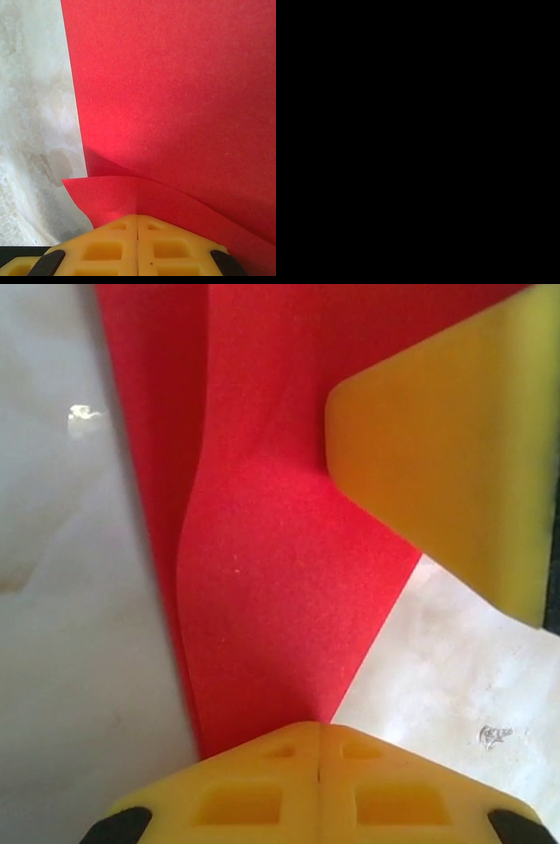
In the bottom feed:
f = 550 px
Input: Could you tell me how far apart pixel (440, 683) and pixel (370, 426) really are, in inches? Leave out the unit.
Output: 2.4
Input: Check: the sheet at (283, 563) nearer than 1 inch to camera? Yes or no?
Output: No.
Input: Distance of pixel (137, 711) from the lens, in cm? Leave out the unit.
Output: 7.8
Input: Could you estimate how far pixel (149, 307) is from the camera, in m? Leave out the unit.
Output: 0.067
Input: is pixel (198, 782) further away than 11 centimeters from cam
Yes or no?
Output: No.
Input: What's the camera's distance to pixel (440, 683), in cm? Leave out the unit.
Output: 11.0
